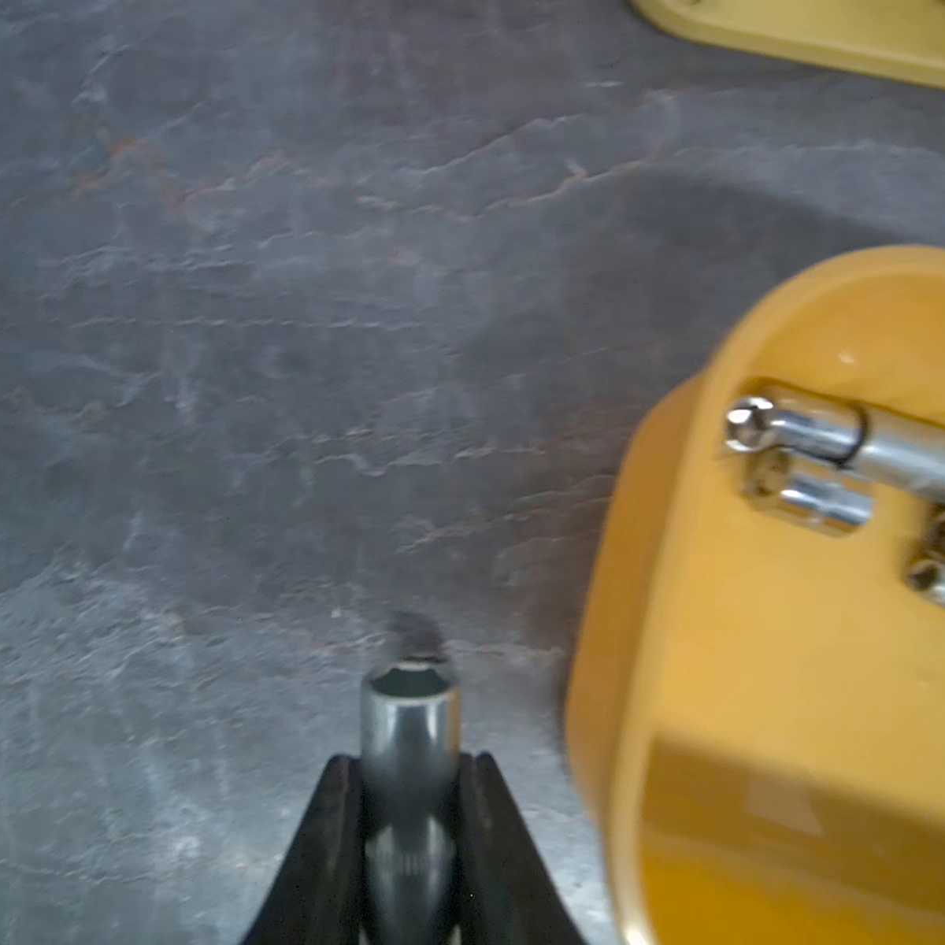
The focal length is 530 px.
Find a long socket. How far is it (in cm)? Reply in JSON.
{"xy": [409, 697], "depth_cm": 8.6}
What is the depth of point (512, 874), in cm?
6.4
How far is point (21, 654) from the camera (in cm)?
16.3
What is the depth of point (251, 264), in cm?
17.4
